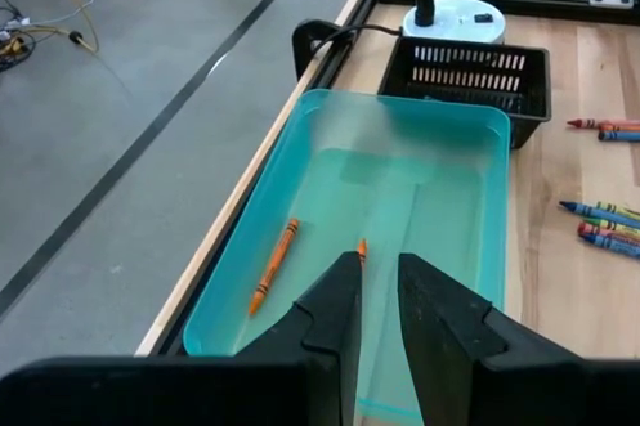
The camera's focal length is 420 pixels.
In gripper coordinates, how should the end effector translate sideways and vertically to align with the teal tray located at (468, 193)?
Aligning the claw with the teal tray located at (468, 193) in the gripper's frame takes 104 mm to the right and 71 mm down.
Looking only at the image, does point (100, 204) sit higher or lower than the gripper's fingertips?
Point (100, 204) is higher in the image.
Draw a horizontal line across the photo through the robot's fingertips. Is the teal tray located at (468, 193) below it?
No.
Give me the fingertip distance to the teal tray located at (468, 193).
The teal tray located at (468, 193) is 292 mm away.
